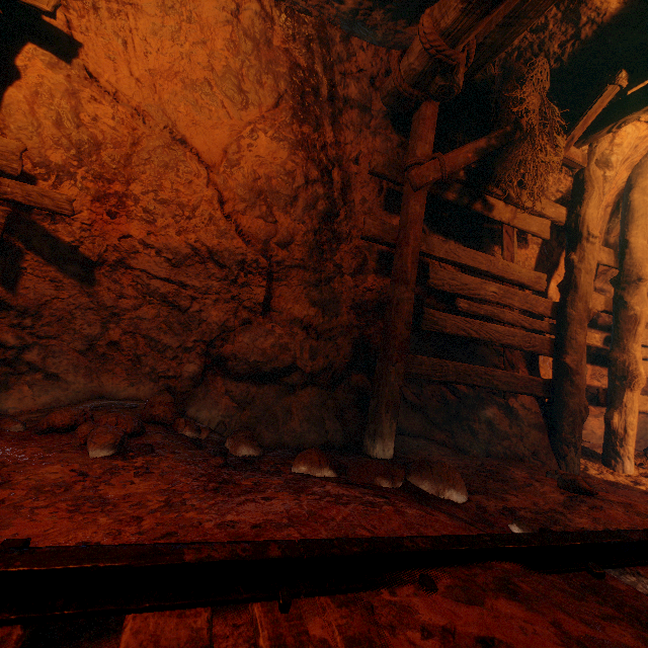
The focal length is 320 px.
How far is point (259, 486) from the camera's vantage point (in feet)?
5.79

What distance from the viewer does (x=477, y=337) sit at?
3801mm

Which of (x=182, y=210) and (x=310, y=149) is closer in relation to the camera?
(x=182, y=210)

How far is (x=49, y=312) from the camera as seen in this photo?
2.77m

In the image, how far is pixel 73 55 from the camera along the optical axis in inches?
111

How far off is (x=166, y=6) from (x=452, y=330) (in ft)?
14.5

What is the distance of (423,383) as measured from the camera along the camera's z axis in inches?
165

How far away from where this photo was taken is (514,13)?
9.52 feet

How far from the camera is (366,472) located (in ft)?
7.45

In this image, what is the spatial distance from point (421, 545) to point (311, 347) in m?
2.44

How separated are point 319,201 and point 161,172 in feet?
5.18

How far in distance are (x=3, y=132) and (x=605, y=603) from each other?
4463mm

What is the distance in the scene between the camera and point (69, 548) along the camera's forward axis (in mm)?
827

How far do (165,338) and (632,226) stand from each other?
6290mm

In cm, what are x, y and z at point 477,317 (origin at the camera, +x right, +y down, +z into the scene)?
(202, -9, 427)

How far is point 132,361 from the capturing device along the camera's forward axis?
3.06 meters

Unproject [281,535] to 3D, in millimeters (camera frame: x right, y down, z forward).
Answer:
(-164, 822, 1262)

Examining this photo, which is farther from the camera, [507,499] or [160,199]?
[160,199]

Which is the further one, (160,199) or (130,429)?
(160,199)

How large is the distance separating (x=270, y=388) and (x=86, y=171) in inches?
99.7

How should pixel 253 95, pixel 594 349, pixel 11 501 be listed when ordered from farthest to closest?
1. pixel 594 349
2. pixel 253 95
3. pixel 11 501

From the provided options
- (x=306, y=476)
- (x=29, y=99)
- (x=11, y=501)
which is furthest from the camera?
(x=29, y=99)

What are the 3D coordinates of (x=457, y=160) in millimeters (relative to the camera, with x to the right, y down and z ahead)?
(1361, -1672, 3312)
